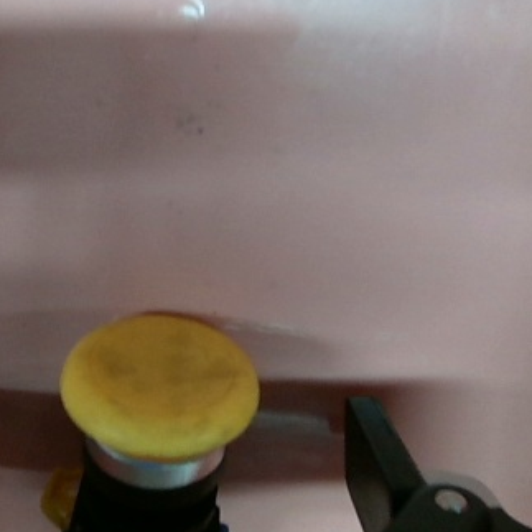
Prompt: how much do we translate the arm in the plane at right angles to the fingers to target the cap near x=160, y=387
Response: Adjust 0.3 centimeters to the right and 2.6 centimeters up.

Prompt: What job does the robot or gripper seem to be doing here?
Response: It may be approaching a push button to press or handle it, though the photo doesn't make this certain.

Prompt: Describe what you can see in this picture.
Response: A round yellow top with a silver collar sits on a black body at the lower left, with a black gripper part at the lower right and a shiny pinkish surface behind.

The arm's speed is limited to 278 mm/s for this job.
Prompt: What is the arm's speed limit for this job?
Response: 278 mm/s

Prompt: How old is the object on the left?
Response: I can't tell its age from the photo.

